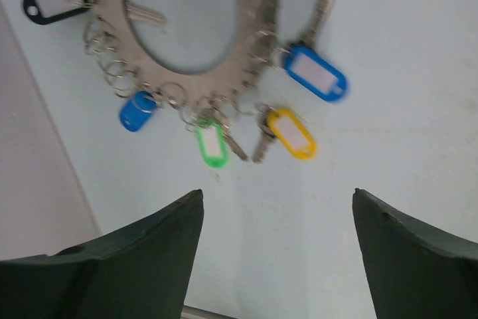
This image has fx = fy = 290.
[request] Placing cropped thumbnails of the green tag near (209, 131) and the yellow tag near (283, 123) side by side in their original left-to-right order, which would be at the left end, the yellow tag near (283, 123) or the green tag near (209, 131)?
[reply] The green tag
[request] To separate the green tag near (209, 131) from the yellow tag near (283, 123) by inserting the gripper between them, on which side of the yellow tag near (283, 123) does it enter in the image, right or left?
[reply] Left
